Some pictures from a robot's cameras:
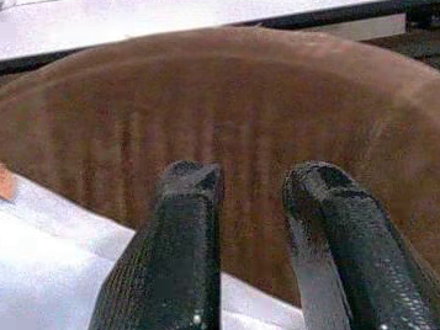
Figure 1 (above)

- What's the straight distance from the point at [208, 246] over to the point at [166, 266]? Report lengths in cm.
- It comes to 0.6 cm.
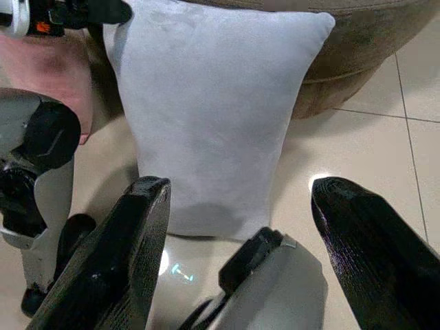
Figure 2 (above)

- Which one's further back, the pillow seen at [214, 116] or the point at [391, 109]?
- The point at [391, 109] is deeper.
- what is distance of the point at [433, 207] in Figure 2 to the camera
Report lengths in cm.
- The point at [433, 207] in Figure 2 sits about 61.4 cm away.
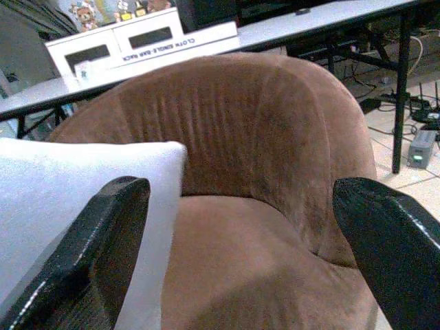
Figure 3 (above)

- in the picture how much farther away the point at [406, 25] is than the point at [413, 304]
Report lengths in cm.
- Estimated 86.0 cm.
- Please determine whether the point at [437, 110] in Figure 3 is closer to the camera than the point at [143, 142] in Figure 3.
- No.
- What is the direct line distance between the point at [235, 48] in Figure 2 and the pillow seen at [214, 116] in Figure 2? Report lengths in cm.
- I'd say 8.1 cm.
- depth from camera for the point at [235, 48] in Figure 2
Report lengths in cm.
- Approximately 30.7 cm.
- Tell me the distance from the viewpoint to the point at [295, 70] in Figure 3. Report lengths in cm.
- Close to 61.7 cm.
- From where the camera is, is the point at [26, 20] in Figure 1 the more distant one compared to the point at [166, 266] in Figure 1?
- Yes.
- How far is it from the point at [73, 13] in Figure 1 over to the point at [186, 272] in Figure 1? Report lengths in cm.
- About 97.7 cm, straight-line.
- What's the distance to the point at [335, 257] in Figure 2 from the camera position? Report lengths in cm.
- That's 8.8 cm.
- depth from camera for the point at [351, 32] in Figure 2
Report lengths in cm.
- That's 37.3 cm.
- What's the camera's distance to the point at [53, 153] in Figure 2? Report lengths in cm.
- About 34.1 cm from the camera.
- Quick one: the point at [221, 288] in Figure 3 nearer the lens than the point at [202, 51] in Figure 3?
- Yes.
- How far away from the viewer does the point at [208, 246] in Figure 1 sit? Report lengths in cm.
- I'd estimate 6.8 cm.
